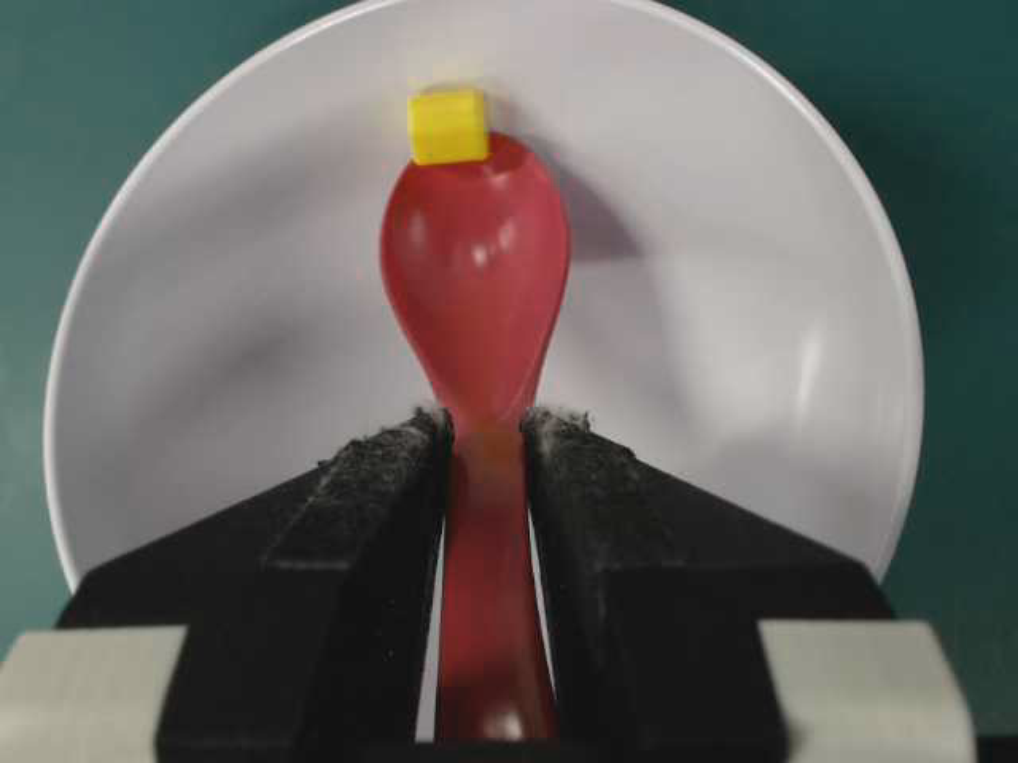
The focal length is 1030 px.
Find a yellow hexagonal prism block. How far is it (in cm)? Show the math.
Pixel: (447, 126)
Opposite edges: (407, 129), (485, 122)
Span in pixels = √((485 − 407)² + (129 − 122)²) = 78 px
True span ≈ 1.5 cm
Depth = focal length × true span ÷ span in pixels = 1030 × 1.5 ÷ 78 = 19.8 cm
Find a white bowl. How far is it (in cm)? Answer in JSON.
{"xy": [748, 286], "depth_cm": 20.7}
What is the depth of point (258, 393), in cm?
22.7
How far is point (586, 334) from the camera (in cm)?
23.0
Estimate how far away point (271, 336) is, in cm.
22.8
